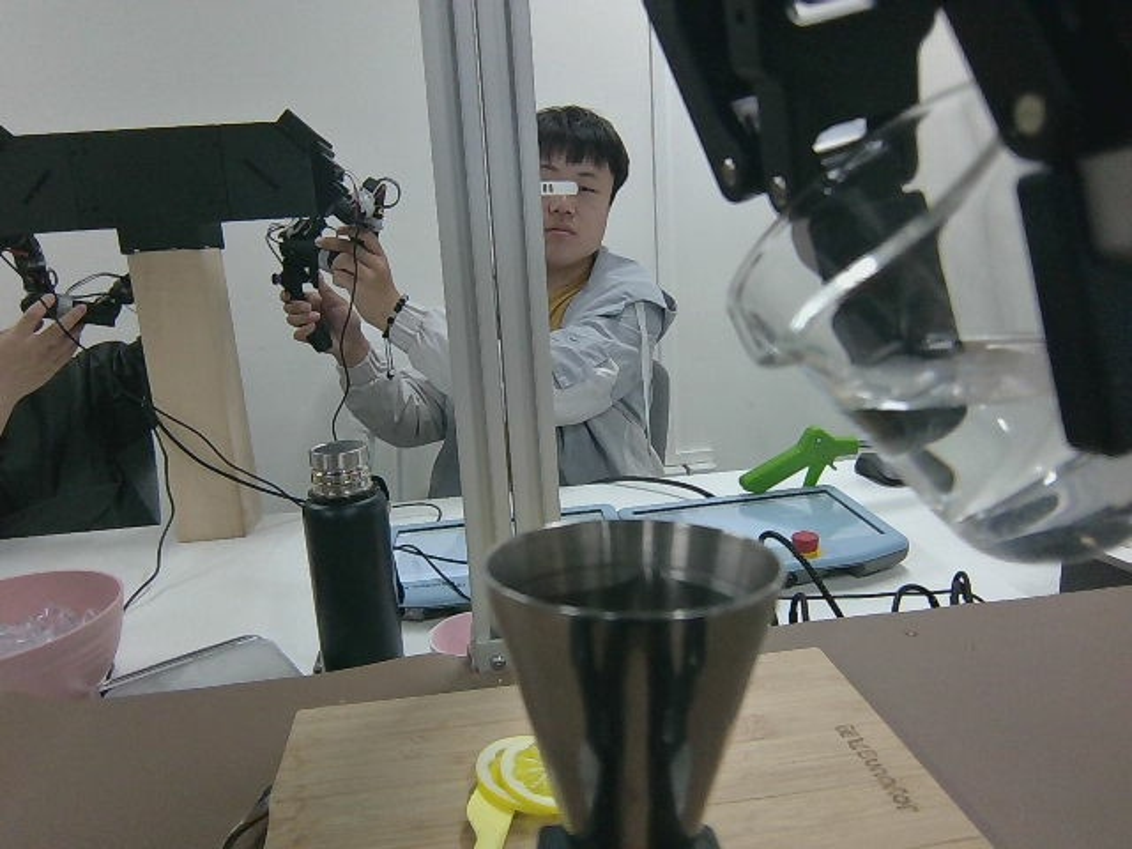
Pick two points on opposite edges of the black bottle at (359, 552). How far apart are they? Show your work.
Physical size ~ 6.6 cm
Opposite edges: (309, 558), (390, 549)
Size in pixels = sqrt((390 - 309)**2 + (558 - 549)**2) = 81 px
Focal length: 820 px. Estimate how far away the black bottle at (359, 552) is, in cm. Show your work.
Distance from the camera = focal length * physical size / size in pixels = 820 * 6.6 / 81 = 66.8 cm
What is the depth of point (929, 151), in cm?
15.0
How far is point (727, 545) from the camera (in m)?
0.186
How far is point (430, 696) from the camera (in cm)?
50.1
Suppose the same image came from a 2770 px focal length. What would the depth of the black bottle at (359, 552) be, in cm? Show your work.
Distance from the camera = focal length * physical size / size in pixels = 2770 * 6.6 / 81 = 225.7 cm
